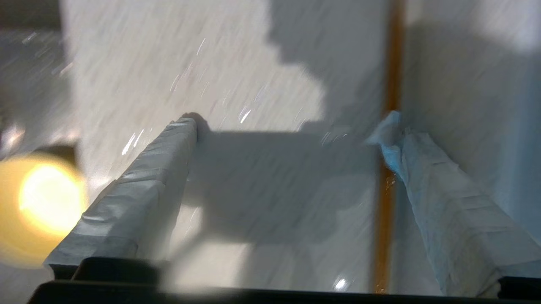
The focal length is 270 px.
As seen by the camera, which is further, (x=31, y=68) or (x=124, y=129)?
(x=31, y=68)

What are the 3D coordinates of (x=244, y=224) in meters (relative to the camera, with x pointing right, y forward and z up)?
(-0.014, 0.145, -0.038)

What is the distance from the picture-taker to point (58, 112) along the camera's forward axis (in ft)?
1.075

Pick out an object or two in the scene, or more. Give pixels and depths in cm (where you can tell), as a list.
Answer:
- chopstick (389, 211)
- yellow-green bowl (42, 206): 33.4 cm

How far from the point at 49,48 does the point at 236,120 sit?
321 mm

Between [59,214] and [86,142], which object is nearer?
[86,142]

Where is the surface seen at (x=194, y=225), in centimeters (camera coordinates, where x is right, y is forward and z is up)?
(-4.0, 14.4, -3.8)

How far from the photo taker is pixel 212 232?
0.145m

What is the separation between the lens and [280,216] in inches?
5.73

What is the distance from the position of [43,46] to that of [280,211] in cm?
35.9

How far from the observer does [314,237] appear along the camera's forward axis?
14.7 cm

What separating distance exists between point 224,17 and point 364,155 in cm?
9.9

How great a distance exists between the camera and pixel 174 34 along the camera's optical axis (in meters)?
0.130

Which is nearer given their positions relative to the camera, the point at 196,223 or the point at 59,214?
the point at 196,223

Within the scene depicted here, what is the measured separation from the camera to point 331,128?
0.142 metres

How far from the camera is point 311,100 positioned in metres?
0.140

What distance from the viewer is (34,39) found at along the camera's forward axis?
31.8 centimetres

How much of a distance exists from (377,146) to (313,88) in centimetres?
4.5
